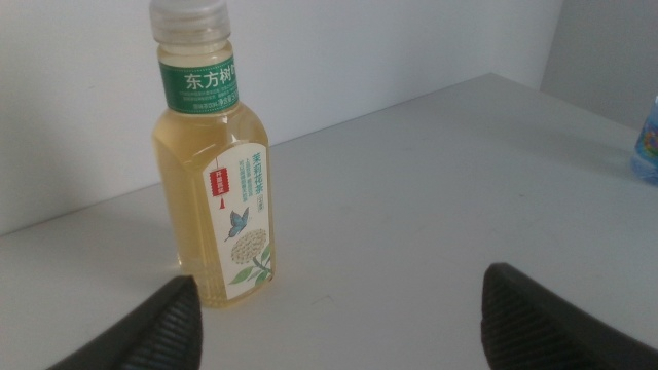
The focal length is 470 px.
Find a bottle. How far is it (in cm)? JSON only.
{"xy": [211, 145], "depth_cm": 26.7}
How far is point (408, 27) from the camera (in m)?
0.558
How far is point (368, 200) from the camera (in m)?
0.460
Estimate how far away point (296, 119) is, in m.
0.533
